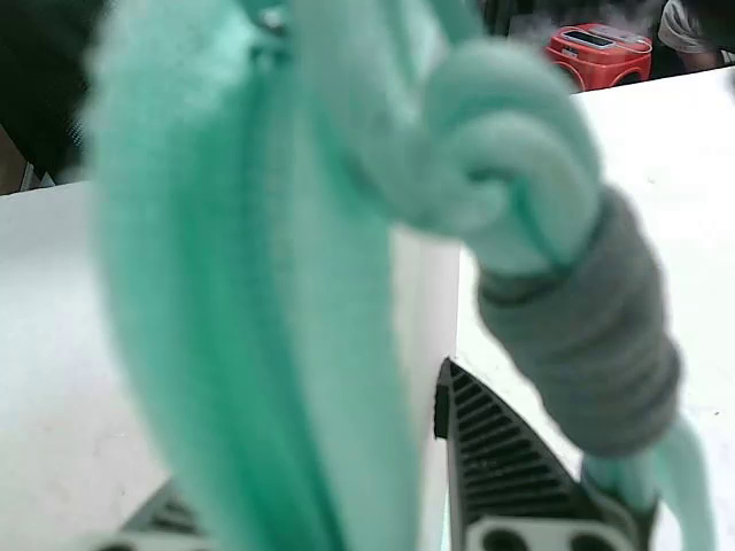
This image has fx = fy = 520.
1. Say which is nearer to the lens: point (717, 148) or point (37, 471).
point (37, 471)
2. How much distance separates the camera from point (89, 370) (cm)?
28.0
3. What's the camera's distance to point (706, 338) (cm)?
28.5
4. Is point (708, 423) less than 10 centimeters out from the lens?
No.
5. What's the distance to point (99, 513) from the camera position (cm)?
22.3
